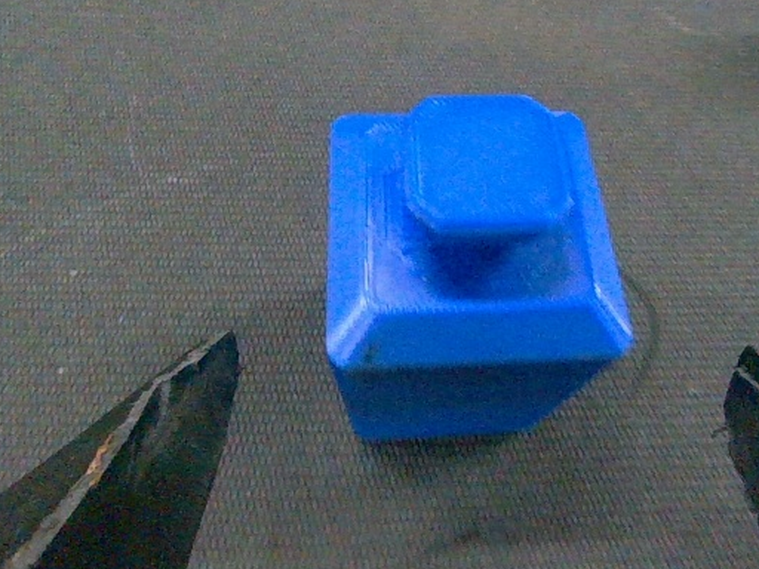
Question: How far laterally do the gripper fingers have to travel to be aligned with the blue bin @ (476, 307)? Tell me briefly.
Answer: Probably 2 millimetres left.

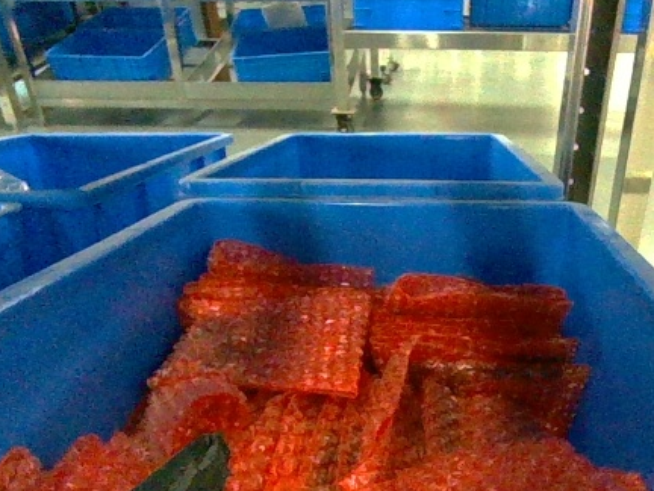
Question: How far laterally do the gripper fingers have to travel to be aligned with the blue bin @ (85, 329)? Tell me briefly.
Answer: Probably 205 millimetres left.

